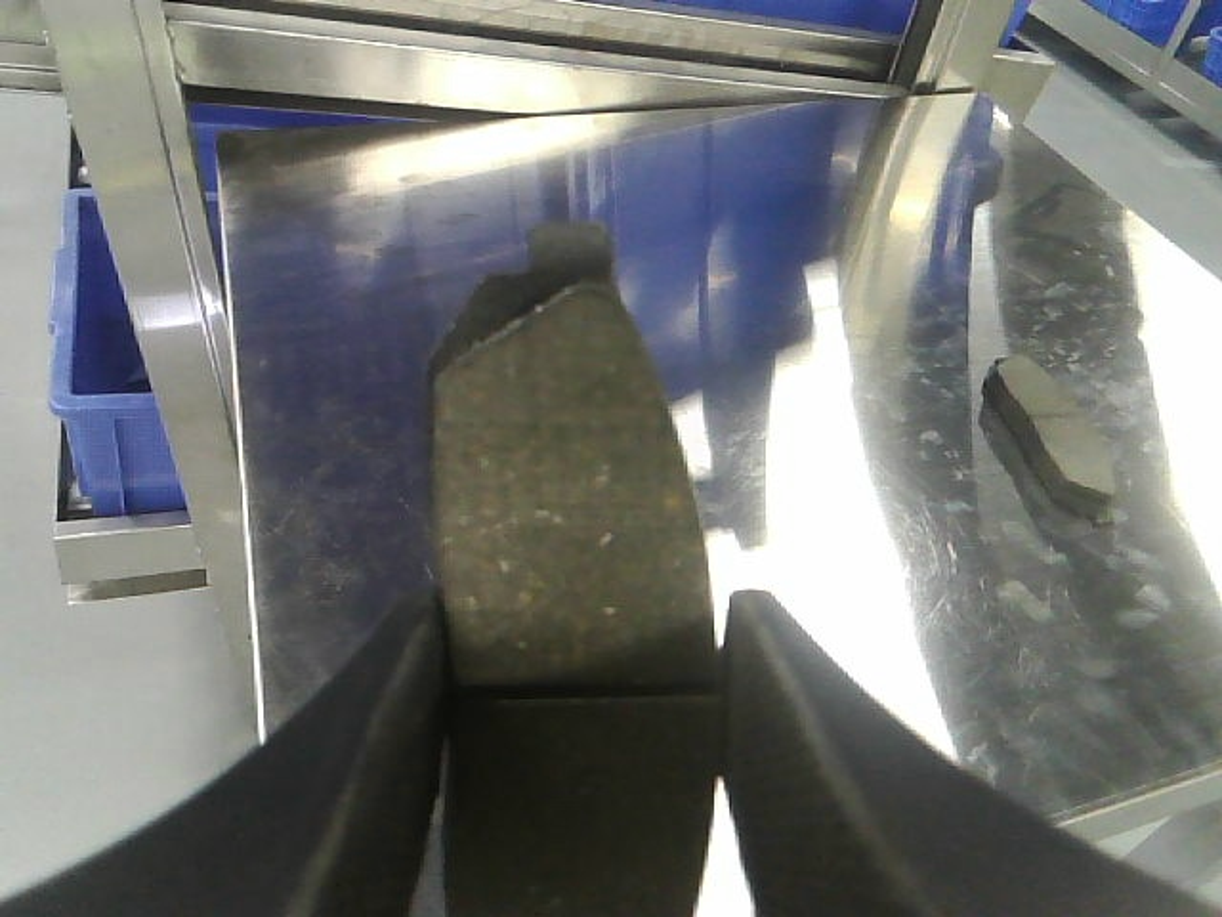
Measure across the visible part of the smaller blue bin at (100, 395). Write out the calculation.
Physical span ≈ 28.5 cm
Opposite edges: (58, 253), (136, 513)
Apparent span = √((136 - 58)² + (513 - 253)²) = 271 px
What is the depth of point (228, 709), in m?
1.11
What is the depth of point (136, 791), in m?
1.03
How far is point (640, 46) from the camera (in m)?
0.73
